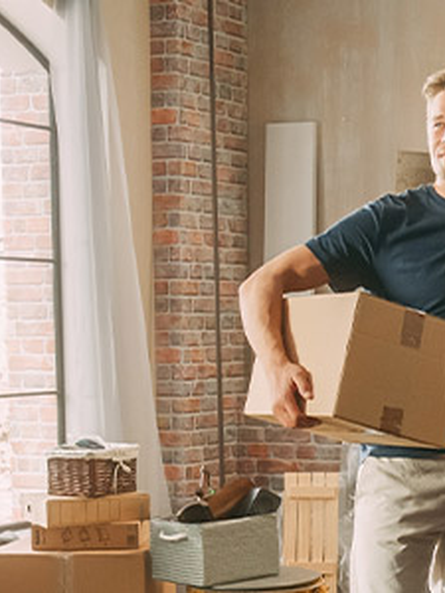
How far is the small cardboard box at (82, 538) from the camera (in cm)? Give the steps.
Opposite edges: (30, 540), (148, 535)
Physical size ≈ 35.3 cm
Size in the image = √((148 - 30)² + (540 - 535)²) = 118 px
Focal length ≈ 1300 px
Distance = focal length · physical size / size in the image = 1300 · 35.3 / 118 = 388.9 cm
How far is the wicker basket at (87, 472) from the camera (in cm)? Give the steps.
Opposite edges: (46, 469), (137, 469)
Physical size ≈ 27.7 cm
Size in the image = 137 - 46 = 91 px
Distance = focal length · physical size / size in the image = 1300 · 27.7 / 91 = 395.7 cm
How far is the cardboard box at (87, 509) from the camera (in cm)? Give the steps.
Opposite edges: (25, 512), (151, 507)
Physical size ≈ 37.6 cm
Size in the image = √((151 - 25)² + (512 - 507)²) = 126 px
Distance = focal length · physical size / size in the image = 1300 · 37.6 / 126 = 387.9 cm
